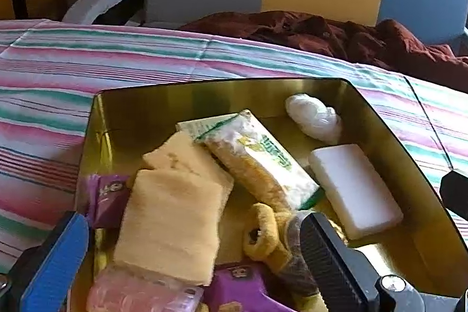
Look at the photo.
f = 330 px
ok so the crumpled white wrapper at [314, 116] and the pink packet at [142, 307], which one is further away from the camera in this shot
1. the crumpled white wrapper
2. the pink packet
1
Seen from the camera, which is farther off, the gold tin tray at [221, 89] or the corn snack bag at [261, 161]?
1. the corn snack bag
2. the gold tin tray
2
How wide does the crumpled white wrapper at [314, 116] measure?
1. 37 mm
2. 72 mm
1
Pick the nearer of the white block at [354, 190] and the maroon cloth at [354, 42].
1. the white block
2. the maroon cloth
1
